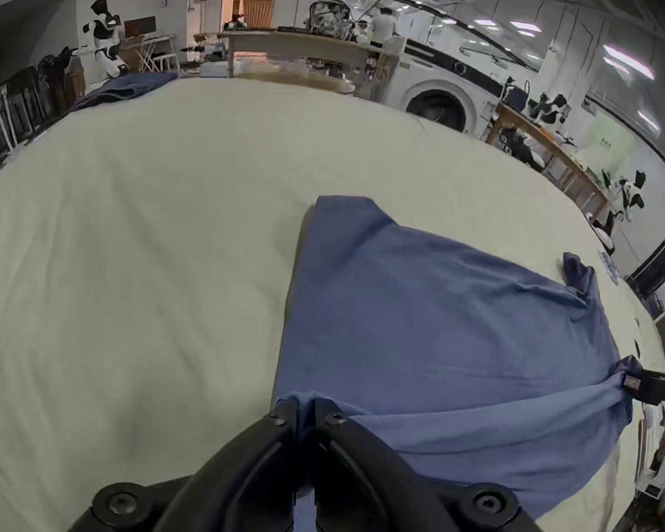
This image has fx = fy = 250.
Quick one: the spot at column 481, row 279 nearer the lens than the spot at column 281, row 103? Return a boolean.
True

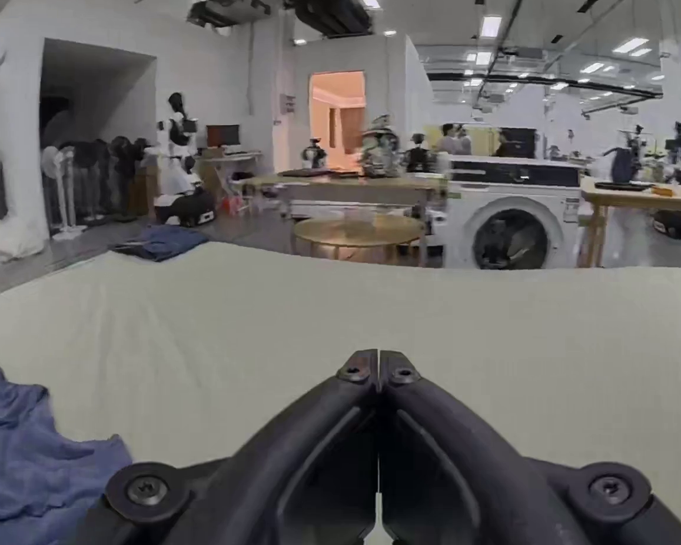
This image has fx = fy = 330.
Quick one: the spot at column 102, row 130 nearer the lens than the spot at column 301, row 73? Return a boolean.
True

